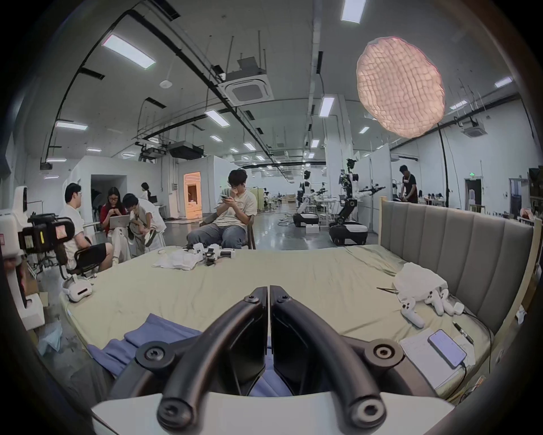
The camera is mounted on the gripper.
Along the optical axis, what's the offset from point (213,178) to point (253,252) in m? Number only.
-5.96
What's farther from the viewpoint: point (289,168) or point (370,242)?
point (289,168)
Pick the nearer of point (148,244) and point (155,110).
point (148,244)
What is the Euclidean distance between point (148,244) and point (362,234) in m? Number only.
3.39
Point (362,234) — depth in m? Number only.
2.51
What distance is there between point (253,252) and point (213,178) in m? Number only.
6.85
